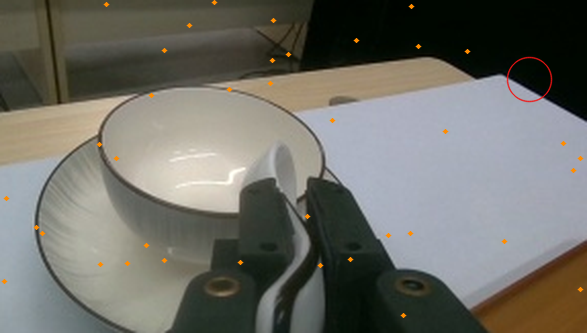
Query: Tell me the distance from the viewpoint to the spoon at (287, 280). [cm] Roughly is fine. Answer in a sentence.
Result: From where the picture was taken, the spoon at (287, 280) is about 7 cm away.
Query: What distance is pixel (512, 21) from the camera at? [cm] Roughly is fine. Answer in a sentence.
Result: Pixel (512, 21) lies at roughly 108 cm from the camera.
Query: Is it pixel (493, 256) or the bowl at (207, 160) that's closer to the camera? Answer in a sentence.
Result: Out of pixel (493, 256) and the bowl at (207, 160), closest to the camera is the bowl at (207, 160).
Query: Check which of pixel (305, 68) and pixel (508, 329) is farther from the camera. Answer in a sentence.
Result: Of pixel (305, 68) and pixel (508, 329), the one with the larger depth is pixel (305, 68).
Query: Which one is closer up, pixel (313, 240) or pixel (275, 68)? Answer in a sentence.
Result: Of pixel (313, 240) and pixel (275, 68), the lower depth value goes to pixel (313, 240).
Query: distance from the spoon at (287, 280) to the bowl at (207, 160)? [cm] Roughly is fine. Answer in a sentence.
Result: In the real scene, the spoon at (287, 280) and the bowl at (207, 160) are separated by 21 cm, point to point.
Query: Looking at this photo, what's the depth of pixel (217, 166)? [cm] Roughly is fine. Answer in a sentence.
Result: The depth of pixel (217, 166) is 27 cm.
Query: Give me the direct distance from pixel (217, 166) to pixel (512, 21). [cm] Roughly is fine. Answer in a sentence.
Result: The vector from pixel (217, 166) to pixel (512, 21) has a length of 102 cm.
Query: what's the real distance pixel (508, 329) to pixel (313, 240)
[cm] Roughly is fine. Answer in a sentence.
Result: The distance of pixel (508, 329) from pixel (313, 240) is about 23 cm.
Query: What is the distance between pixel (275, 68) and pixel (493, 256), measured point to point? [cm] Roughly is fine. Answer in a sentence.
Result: The Euclidean distance from pixel (275, 68) to pixel (493, 256) measures 184 cm.
